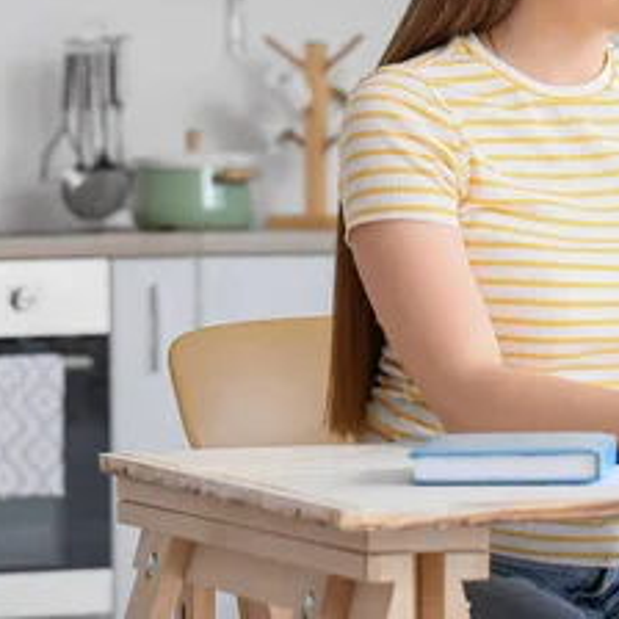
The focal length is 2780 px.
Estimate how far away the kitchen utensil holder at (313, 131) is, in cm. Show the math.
Endpoints: (313, 40), (316, 229)
Physical size ≈ 32.9 cm
Size in the image = sqrt((316 - 313)^2 + (229 - 40)^2) = 189 px
Depth = focal length * physical size / size in the image = 2780 * 32.9 / 189 = 483.9 cm
